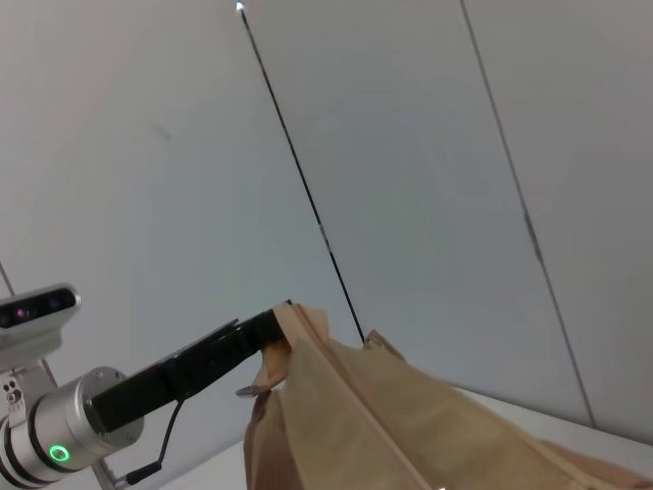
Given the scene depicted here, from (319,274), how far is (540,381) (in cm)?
37.3

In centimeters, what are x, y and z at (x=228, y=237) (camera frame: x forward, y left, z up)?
(85.8, 14.7, 1.3)

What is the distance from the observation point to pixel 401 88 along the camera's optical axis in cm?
67.5

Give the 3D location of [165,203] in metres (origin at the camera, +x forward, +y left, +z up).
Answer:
(0.818, 0.221, 0.056)

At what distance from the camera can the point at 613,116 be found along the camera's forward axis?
0.472 m

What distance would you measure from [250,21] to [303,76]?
130mm

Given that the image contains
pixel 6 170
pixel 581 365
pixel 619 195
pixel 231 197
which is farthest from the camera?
pixel 231 197

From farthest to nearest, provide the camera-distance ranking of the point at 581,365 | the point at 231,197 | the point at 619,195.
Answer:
1. the point at 231,197
2. the point at 581,365
3. the point at 619,195

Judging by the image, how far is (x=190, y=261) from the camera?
2.736ft

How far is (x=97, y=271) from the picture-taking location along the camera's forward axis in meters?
0.779

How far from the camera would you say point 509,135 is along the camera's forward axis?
1.876 feet

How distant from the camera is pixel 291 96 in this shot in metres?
0.852

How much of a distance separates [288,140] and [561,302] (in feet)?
1.532

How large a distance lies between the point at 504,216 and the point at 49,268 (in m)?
0.534

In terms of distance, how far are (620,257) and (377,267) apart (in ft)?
1.225

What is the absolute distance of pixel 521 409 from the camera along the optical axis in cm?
68.4

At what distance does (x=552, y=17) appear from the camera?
1.616ft

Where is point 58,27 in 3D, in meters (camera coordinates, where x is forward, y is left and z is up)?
(0.756, 0.333, 0.266)

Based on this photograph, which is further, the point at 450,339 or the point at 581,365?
the point at 450,339

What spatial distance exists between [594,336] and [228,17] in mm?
621

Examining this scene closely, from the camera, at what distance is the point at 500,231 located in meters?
0.627
